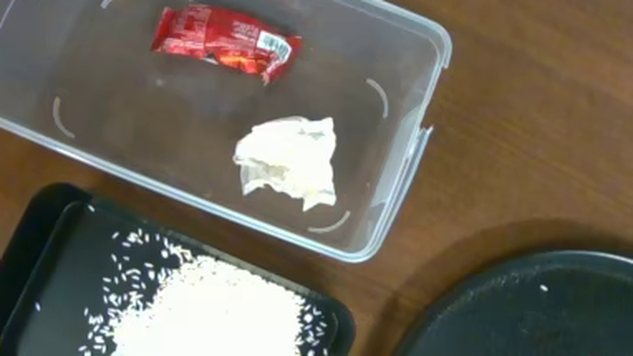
Work out the camera-relative left/right, up/down and forward/back move that takes the red sauce packet at column 221, row 38 to the spot where the white tissue wad at column 287, row 164 is. In inches, please.
Right 2.2 in, down 4.1 in and back 0.4 in
Would the robot find the red sauce packet narrow enough for its fingers, which open to 3 in? (yes/no)
Yes
